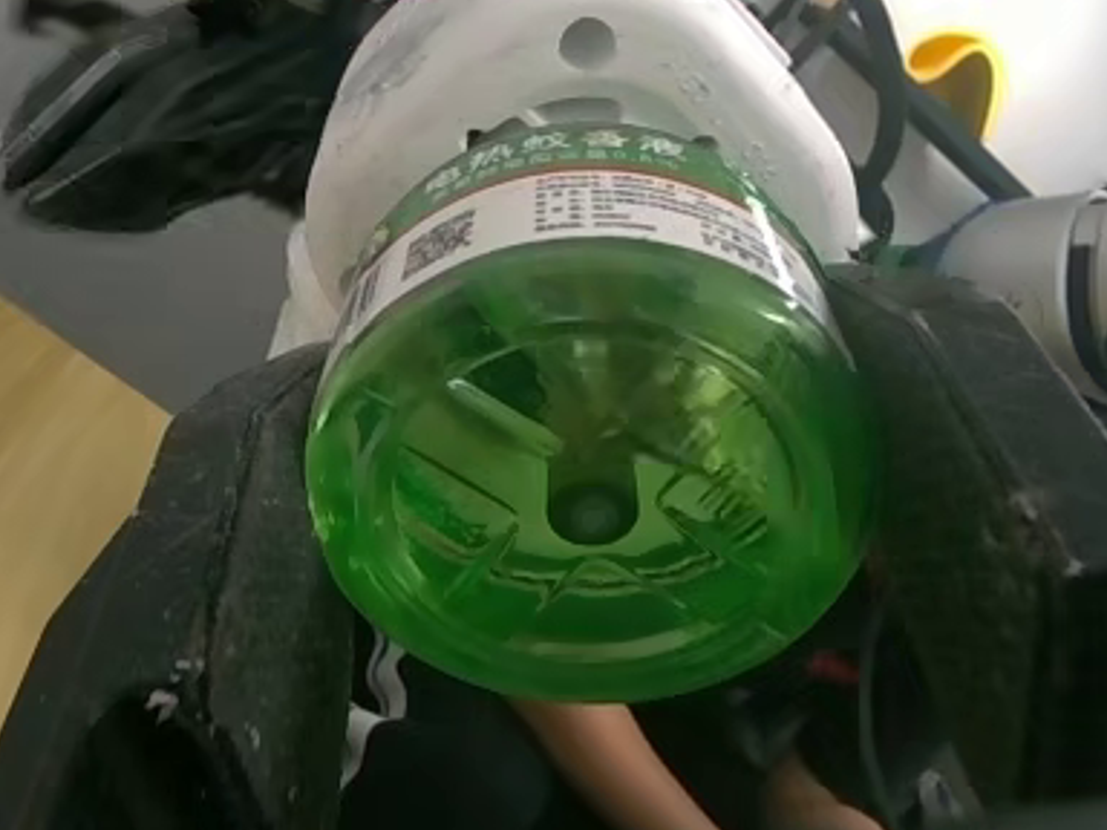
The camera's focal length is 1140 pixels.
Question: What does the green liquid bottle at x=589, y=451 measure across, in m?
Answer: Maybe 0.040 m.

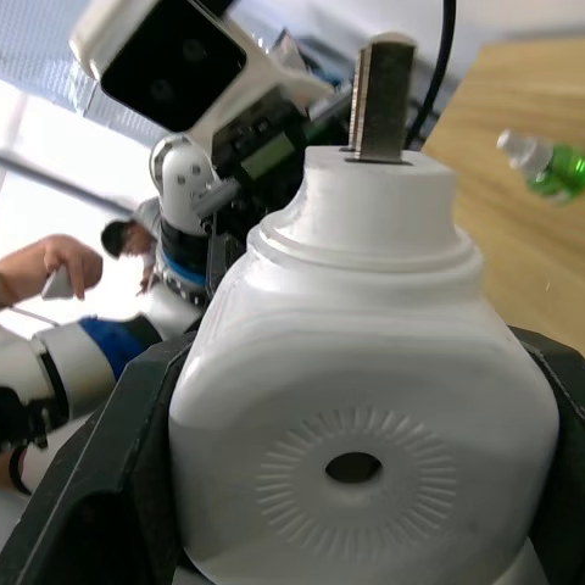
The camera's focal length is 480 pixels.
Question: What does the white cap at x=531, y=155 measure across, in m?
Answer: Maybe 0.028 m.

